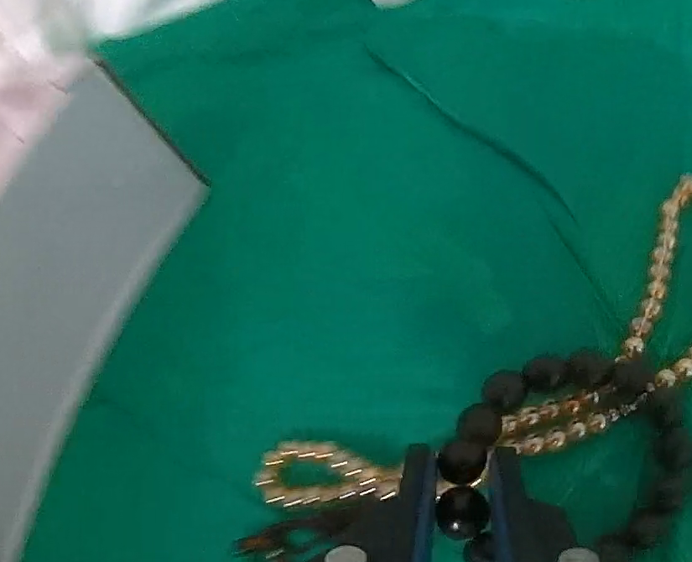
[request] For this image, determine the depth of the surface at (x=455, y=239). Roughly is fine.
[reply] 20 cm
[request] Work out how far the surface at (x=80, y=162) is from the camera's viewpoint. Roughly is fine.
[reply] 21 cm
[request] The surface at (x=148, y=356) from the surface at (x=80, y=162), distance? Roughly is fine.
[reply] 10 cm
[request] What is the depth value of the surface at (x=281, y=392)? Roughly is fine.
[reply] 20 cm
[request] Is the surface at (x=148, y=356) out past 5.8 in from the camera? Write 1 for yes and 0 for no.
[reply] 1
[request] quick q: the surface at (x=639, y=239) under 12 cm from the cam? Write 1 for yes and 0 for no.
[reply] 0
